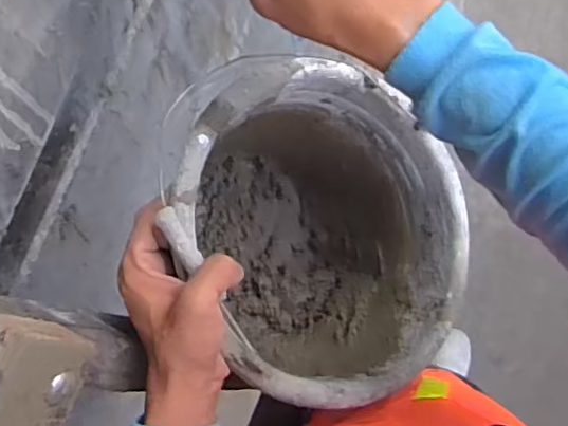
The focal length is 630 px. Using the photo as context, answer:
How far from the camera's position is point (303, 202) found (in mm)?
718

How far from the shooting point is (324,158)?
663 millimetres

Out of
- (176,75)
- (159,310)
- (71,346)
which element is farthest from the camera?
(176,75)

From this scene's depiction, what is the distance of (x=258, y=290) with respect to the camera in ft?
2.20

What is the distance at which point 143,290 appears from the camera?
1.408 feet

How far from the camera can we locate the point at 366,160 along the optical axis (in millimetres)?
637

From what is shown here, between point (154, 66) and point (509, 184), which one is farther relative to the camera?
point (154, 66)

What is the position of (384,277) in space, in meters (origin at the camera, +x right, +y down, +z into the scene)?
(0.103, 0.066, 0.642)

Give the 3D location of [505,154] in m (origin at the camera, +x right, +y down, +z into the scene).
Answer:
(0.127, -0.033, 0.362)

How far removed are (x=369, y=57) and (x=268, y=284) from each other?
34.9cm

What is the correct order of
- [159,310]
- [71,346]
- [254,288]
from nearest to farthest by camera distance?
1. [71,346]
2. [159,310]
3. [254,288]

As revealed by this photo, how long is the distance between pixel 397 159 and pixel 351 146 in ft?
0.16

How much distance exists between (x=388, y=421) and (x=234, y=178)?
0.30 meters

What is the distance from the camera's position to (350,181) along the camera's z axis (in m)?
0.67

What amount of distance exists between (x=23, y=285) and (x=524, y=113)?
0.52 metres

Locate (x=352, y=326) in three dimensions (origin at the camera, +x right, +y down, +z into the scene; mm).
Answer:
(69, 113, 624)

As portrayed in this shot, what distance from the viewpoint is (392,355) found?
0.56 m

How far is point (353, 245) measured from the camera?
690mm

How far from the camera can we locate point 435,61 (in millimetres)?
359

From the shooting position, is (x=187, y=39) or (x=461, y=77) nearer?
(x=461, y=77)

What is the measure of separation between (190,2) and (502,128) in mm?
552

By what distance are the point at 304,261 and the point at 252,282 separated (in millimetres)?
77
